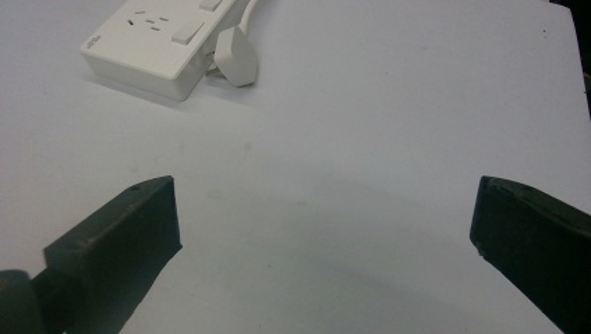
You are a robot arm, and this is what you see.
line length the spot at (114, 223) to the spot at (364, 64) (cm) = 24
more distant: the spot at (559, 75) or the spot at (183, 139) = spot at (559, 75)
the white power strip range from camera (cm) = 24
